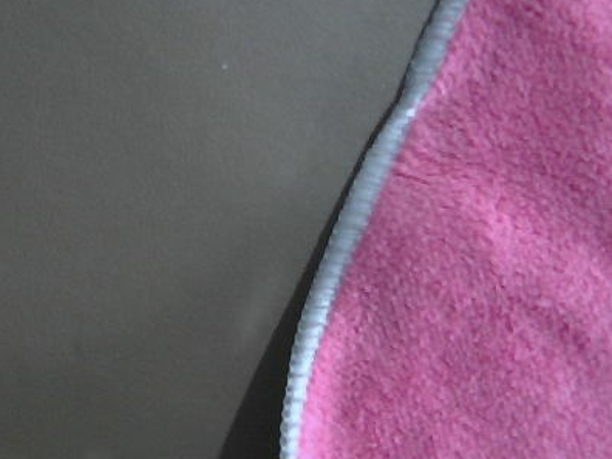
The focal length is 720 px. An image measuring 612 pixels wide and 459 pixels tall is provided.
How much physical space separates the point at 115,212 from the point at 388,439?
0.275ft

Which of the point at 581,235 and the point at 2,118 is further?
the point at 581,235

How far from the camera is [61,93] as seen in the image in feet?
0.516

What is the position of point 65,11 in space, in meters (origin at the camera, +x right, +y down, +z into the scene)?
(-0.053, -0.049, 0.156)

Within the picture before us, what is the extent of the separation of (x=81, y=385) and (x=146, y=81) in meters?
0.072

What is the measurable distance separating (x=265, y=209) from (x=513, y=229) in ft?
0.193

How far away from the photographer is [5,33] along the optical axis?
15.4 cm

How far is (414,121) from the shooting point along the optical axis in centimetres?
17.1

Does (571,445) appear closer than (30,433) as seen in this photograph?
No

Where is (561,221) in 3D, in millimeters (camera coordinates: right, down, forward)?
(60, -2, 177)

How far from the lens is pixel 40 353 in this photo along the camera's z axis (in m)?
0.161

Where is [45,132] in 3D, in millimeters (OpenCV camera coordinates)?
(-59, -22, 157)

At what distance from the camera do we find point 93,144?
0.523ft

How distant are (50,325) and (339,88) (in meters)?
0.086

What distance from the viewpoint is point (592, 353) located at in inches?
7.15

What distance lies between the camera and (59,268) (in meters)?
0.160

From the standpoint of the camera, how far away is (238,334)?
169 millimetres

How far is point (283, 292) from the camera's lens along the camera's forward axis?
17.0cm

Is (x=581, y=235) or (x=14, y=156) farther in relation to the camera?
(x=581, y=235)

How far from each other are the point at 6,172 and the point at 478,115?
10.9 centimetres

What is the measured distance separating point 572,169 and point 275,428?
0.093 meters
